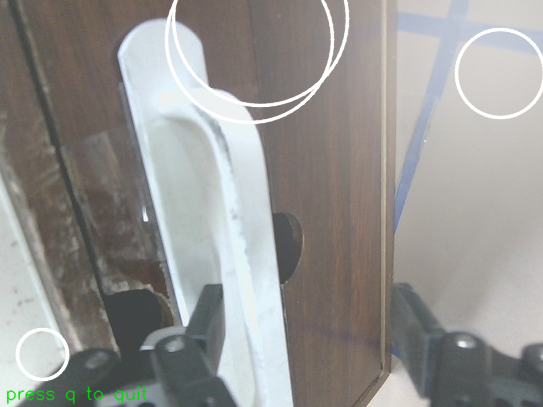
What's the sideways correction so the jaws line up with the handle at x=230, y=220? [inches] 1.0 inches to the left
